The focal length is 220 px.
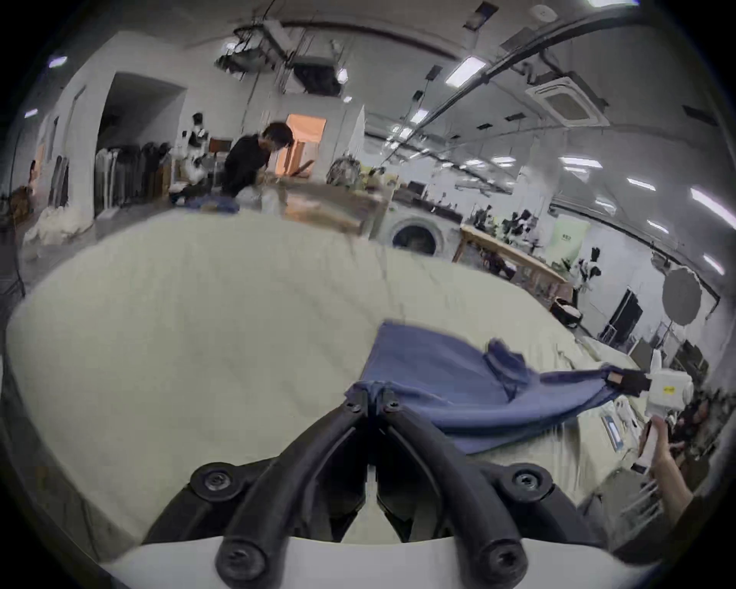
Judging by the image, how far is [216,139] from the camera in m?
3.221

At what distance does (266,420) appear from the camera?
0.699 ft

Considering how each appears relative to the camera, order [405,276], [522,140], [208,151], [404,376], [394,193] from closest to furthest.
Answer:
[404,376] → [405,276] → [394,193] → [208,151] → [522,140]

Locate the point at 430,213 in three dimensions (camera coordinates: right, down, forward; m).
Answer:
(0.453, -0.599, 1.480)

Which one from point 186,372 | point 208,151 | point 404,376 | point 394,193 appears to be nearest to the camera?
point 186,372

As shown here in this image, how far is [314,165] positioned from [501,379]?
649.3 cm

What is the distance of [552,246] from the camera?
158.23 inches

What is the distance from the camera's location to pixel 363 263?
721mm

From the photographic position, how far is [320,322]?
40.0 cm

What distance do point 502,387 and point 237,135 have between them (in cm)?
679.6

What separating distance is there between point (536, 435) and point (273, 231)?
943mm

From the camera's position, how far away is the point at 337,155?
525.9 centimetres

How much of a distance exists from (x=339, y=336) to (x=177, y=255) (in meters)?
0.462

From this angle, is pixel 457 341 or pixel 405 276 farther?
pixel 405 276

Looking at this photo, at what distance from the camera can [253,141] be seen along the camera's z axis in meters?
1.203

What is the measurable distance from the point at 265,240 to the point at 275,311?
0.373 meters

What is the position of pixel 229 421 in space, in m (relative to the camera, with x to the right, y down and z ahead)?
(-0.161, 0.145, 0.191)

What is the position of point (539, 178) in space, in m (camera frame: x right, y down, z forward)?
(5.248, -3.577, 4.728)

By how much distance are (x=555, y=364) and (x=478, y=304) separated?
0.353 metres

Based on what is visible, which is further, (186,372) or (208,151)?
(208,151)

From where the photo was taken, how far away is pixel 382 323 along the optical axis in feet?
1.493

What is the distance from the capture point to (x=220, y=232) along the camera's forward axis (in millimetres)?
592

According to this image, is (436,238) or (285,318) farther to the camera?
(436,238)
